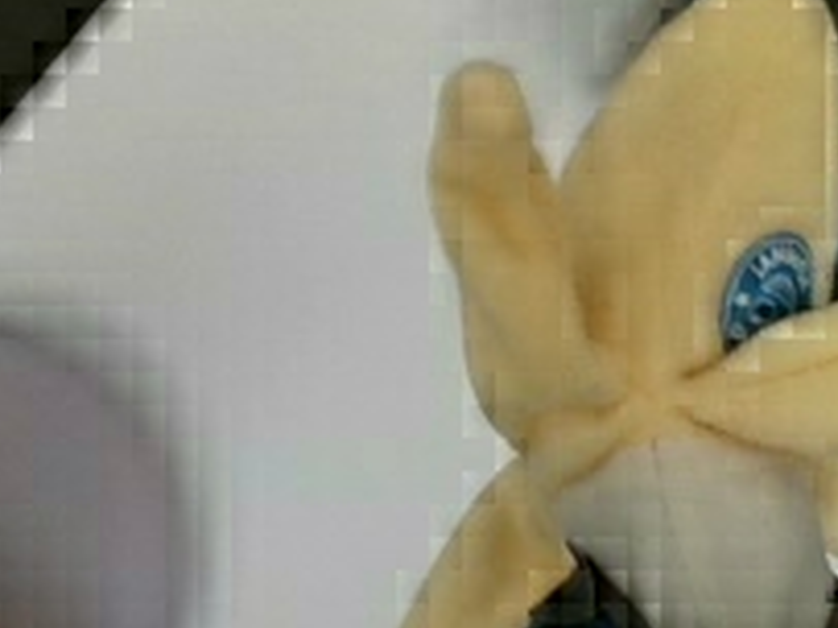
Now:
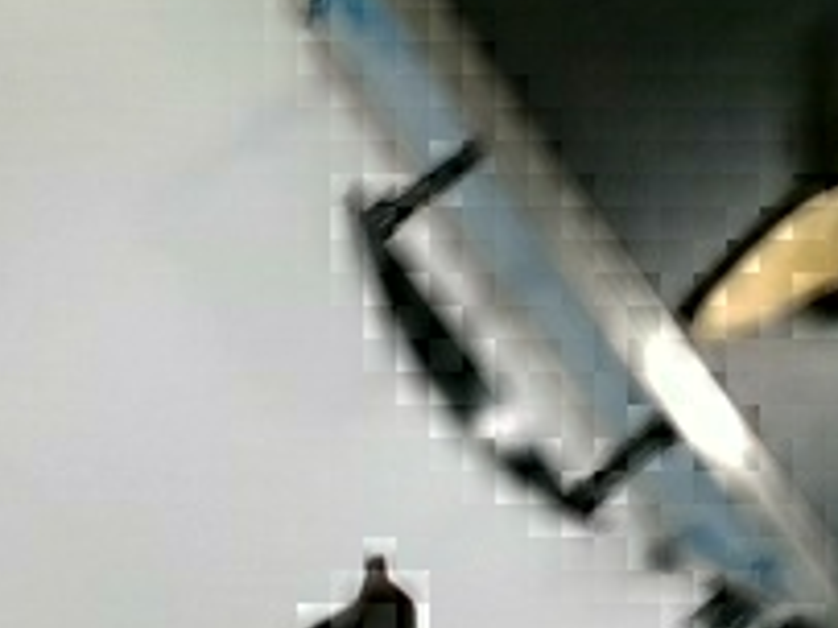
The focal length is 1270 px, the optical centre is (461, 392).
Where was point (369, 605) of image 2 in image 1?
on the gripper
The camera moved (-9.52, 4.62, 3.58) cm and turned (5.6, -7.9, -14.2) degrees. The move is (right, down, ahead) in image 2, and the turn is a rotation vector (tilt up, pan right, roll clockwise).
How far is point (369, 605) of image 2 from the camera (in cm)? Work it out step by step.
Same point in image 1: it moves with the camera, so can't triangulate
Estimated depth ~ 14.6 cm
